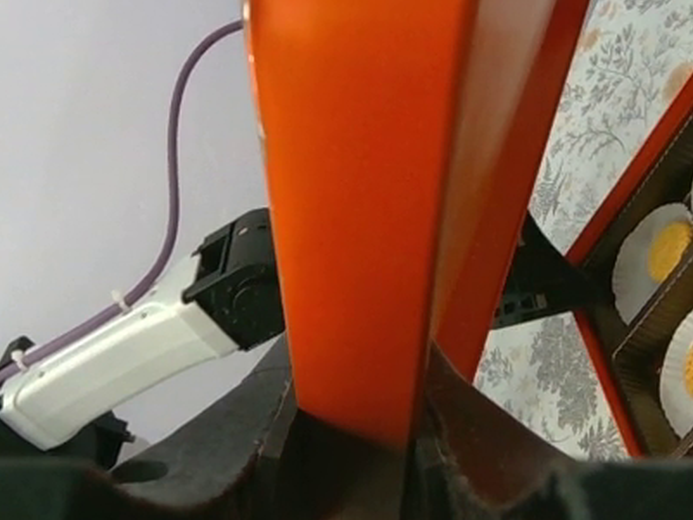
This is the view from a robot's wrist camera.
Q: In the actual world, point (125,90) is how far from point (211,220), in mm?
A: about 178 mm
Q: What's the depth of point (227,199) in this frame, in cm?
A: about 89.1 cm
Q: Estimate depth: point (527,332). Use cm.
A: about 74.8 cm
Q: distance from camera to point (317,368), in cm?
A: about 9.2 cm
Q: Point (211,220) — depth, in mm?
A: about 896 mm
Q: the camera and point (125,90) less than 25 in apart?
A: no
